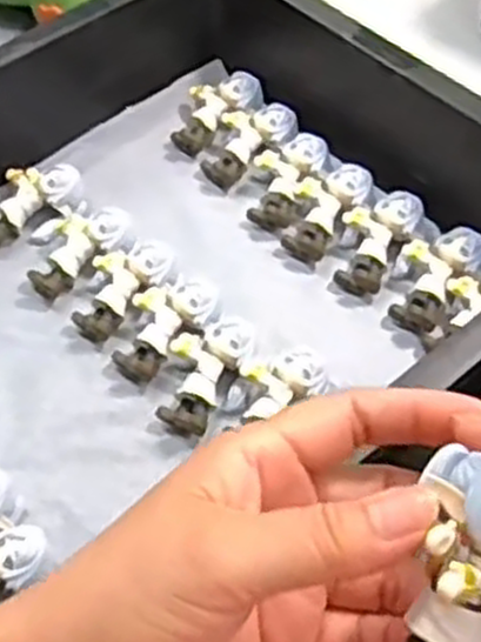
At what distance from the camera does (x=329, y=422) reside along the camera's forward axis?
0.846ft

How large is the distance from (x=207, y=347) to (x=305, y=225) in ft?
0.317

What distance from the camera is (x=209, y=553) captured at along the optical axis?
0.707ft

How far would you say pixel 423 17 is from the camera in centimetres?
61.7

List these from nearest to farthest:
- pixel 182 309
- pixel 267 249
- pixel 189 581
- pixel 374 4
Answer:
1. pixel 189 581
2. pixel 182 309
3. pixel 267 249
4. pixel 374 4

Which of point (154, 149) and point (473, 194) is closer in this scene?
point (473, 194)

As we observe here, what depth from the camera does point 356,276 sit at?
1.566 ft

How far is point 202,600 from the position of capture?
0.215m

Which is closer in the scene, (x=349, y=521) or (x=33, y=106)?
(x=349, y=521)

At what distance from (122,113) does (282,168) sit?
110 mm

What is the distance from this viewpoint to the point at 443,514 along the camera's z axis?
0.748 ft

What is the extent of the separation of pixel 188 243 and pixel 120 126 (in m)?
0.099

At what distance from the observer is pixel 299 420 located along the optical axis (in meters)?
0.256

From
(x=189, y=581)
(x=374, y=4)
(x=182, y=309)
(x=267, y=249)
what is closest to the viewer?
(x=189, y=581)

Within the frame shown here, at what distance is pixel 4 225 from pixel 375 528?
13.46 inches

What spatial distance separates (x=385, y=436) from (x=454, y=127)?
297 millimetres

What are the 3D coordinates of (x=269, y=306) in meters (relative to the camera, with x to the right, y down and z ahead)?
(0.015, -0.008, 0.469)

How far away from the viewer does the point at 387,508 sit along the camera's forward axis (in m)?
0.227

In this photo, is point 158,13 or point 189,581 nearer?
point 189,581

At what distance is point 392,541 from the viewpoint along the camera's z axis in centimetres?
22.5

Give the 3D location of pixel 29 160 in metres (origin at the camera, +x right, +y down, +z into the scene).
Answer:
(-0.119, -0.091, 0.521)

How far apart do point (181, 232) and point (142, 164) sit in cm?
6.0

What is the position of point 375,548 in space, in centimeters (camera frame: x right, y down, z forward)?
(3.3, 5.5, 22.4)
